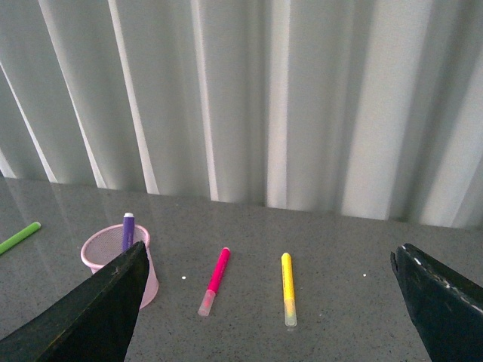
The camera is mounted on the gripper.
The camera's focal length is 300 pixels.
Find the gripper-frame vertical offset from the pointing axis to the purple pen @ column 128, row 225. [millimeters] You'd move 188 millimeters down.
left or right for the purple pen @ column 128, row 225 It's left for the purple pen @ column 128, row 225.
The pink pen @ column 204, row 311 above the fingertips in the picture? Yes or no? No.
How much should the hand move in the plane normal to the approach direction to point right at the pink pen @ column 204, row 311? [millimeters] It's 62 millimeters to the left and 302 millimeters down.
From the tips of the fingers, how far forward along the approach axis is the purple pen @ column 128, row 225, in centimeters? 25.4 centimeters.
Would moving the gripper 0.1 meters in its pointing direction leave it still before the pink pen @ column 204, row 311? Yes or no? Yes.
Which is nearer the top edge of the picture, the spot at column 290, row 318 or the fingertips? The fingertips are closer to the top edge than the spot at column 290, row 318.
